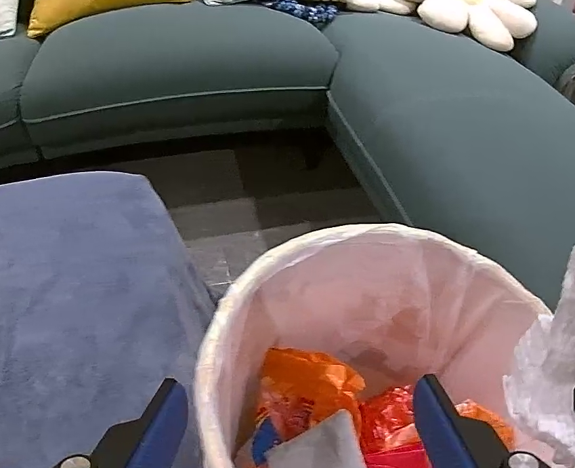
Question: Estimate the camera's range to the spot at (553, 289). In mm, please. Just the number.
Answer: 473

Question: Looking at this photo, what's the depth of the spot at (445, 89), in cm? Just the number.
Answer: 78

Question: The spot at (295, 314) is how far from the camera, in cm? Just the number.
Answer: 30

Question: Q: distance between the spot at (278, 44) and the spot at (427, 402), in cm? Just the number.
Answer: 90

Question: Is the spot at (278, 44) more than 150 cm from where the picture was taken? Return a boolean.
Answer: False

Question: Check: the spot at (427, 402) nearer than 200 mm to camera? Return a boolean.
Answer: True

